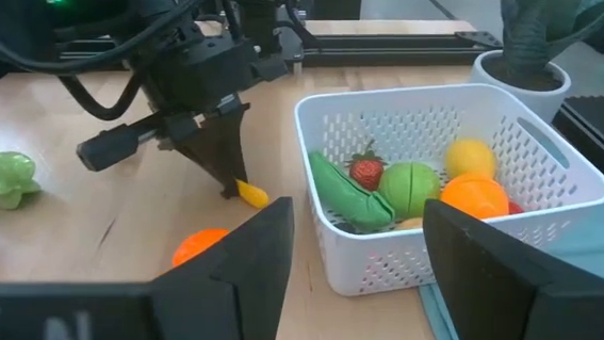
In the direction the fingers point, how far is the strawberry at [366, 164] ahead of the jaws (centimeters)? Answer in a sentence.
Moving straight along its axis, the tool tip reaches the level of the strawberry at [366, 164] after 19.3 centimeters.

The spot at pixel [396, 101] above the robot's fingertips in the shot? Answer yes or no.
Yes.

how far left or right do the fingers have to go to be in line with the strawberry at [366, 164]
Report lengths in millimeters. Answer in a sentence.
The arm's lateral step to align the jaws with the strawberry at [366, 164] is 26 millimeters to the right.

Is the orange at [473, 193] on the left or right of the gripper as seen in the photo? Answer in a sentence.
From the hand's current position, the orange at [473, 193] is to the right.

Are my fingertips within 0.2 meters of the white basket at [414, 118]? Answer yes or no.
No.

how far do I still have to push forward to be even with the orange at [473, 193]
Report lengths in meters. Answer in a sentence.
Along where the gripper points, the separation between its tips and the orange at [473, 193] is 0.146 meters.

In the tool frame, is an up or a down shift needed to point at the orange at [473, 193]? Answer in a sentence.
For pointing at the orange at [473, 193], the required vertical shift in gripper coordinates is down.

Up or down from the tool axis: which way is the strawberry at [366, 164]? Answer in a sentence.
To aim directly at the strawberry at [366, 164], the end effector must shift, in its own frame, down.

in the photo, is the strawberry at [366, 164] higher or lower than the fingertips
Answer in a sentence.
In the photo, the strawberry at [366, 164] appears higher than the fingertips.

